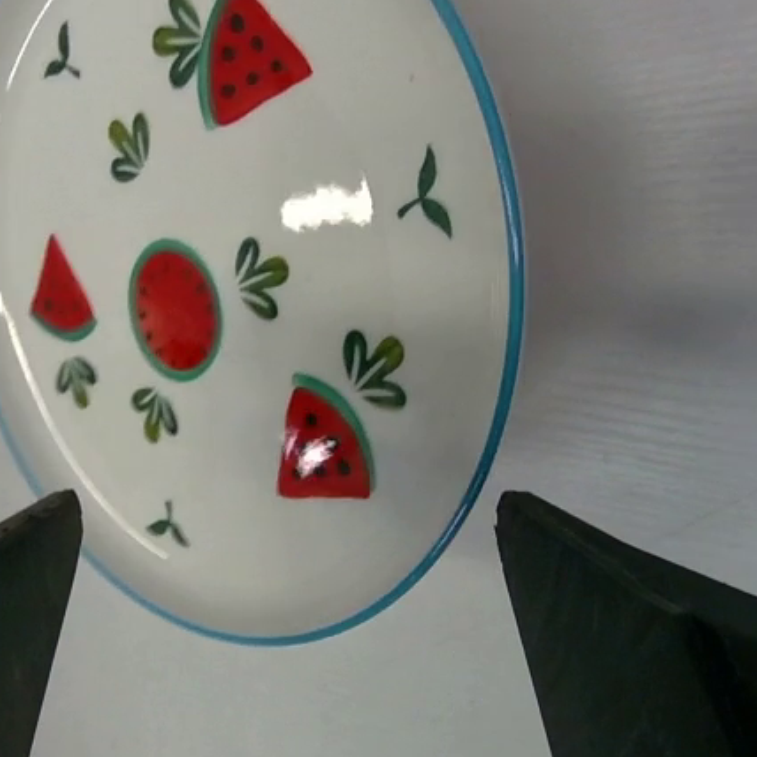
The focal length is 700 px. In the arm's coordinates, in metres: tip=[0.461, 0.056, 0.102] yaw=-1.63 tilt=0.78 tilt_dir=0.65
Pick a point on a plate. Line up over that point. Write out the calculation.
Plate: at (239, 220)
Spot straight below the gripper: (355, 462)
Gap right in the image ≈ -0.038 m
Gap up in the image ≈ 0.059 m
Image right, in the arm's axes = (cos(yaw), sin(yaw)) = (cos(-1.63), sin(-1.63)) = (-0.059, -0.998)
Image up, in the arm's axes = (-sin(yaw), cos(yaw)) = (0.998, -0.059)
Move = gap right · image right + gap up · image up = -0.038 · (-0.059, -0.998) + 0.059 · (0.998, -0.059) = (0.061, 0.034) m
Target = tip + move = (0.461, 0.056) + (0.061, 0.034) = (0.522, 0.090) m
Length of the move = √(0.061² + 0.034²) = 0.070 m
Lined up before moving (within 0.02 m)? 0.070 ≥ 0.02, so no
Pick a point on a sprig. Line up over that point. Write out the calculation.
Sprig: at (259, 276)
Spot straight below the gripper: (355, 462)
Gap right in the image ≈ -0.032 m
Gap up in the image ≈ 0.044 m
Image right, in the arm's axes = (cos(yaw), sin(yaw)) = (cos(-1.63), sin(-1.63)) = (-0.059, -0.998)
Image up, in the arm's axes = (-sin(yaw), cos(yaw)) = (0.998, -0.059)
Move = gap right · image right + gap up · image up = -0.032 · (-0.059, -0.998) + 0.044 · (0.998, -0.059) = (0.046, 0.029) m
Target = tip + move = (0.461, 0.056) + (0.046, 0.029) = (0.507, 0.085) m
Length of the move = √(0.046² + 0.029²) = 0.054 m
Lined up before moving (within 0.02 m)? 0.054 ≥ 0.02, so no
